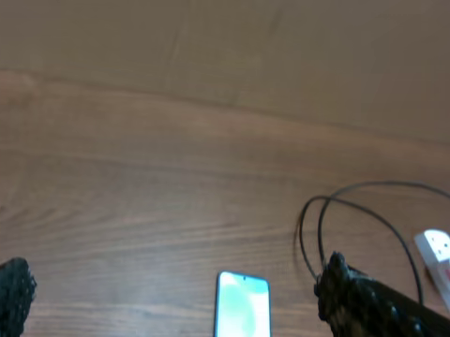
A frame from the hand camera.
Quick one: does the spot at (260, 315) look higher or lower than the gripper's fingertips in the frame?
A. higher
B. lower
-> B. lower
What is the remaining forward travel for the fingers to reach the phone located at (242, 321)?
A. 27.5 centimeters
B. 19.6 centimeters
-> B. 19.6 centimeters
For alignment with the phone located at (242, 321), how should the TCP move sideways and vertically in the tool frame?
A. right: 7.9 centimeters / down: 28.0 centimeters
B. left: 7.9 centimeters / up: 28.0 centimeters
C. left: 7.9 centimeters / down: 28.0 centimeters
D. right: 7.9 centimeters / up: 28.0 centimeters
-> A. right: 7.9 centimeters / down: 28.0 centimeters
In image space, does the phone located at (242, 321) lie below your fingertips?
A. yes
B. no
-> A. yes
